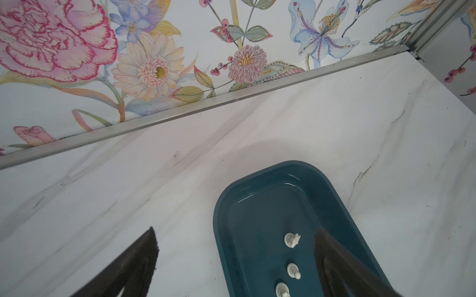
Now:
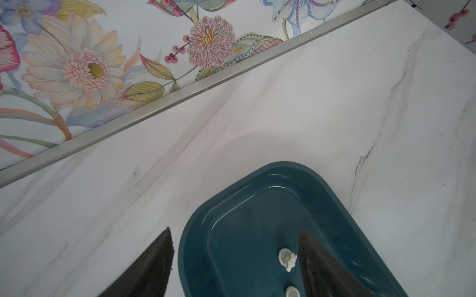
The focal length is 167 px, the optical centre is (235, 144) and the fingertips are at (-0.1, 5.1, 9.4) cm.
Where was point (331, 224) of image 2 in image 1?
[330, 219]
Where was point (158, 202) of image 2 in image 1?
[191, 181]
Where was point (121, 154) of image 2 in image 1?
[164, 139]
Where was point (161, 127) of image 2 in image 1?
[198, 124]
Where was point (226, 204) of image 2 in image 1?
[246, 191]
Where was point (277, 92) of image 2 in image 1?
[295, 111]
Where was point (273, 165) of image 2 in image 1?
[289, 162]
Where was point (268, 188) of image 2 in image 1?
[281, 184]
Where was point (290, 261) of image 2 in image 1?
[294, 239]
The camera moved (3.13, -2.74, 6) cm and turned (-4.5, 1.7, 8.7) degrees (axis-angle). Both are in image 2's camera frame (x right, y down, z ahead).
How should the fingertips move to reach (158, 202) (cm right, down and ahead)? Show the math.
In image 1: (191, 181)
Lens distortion: small
With the camera's turn undone = (191, 181) rotated by (4.5, -1.7, -8.7) degrees = (192, 174)
Disparity in x = 192 - 158 = 34 px
Pixels from centre = 192 - 235 = -43 px
Depth = (focal length * move right - pixels from centre * move ahead) / disparity = (167 * 3.13 - (-43) * 6) / 34 = (522.71 - (-258)) / 34 = 780.71 / 34 = 23.0 cm
Right of the camera ~ -10.6 cm
Down from the camera ~ 7.5 cm
Offset = (right, down, depth) - fingertips = (-10.6, 7.5, 23.0) - (-0.1, 5.1, 9.4) = (-10.5, 2.4, 13.6) cm
Would closing now pinch that exact spot? no
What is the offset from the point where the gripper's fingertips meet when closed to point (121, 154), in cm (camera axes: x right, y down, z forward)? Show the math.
In image 1: (164, 139)
Lens distortion: small
With the camera's turn undone = (164, 139) rotated by (4.5, -1.7, -8.7) degrees = (157, 137)
Disparity in x = 157 - 121 = 36 px
Pixels from centre = 157 - 235 = -78 px
Depth = (focal length * move right - pixels from centre * move ahead) / disparity = (167 * 3.13 - (-78) * 6) / 36 = (522.71 - (-468)) / 36 = 990.71 / 36 = 27.5 cm
Right of the camera = (x - centre x) * depth / focal length = (121 - 235) * 27.5 / 167 = -18.8 cm
Down from the camera = (y - centre y) * depth / focal length = (154 - 144) * 27.5 / 167 = 1.6 cm
Offset = (right, down, depth) - fingertips = (-18.8, 1.6, 27.5) - (-0.1, 5.1, 9.4) = (-18.7, -3.5, 18.1) cm
Would closing now pinch that exact spot? no
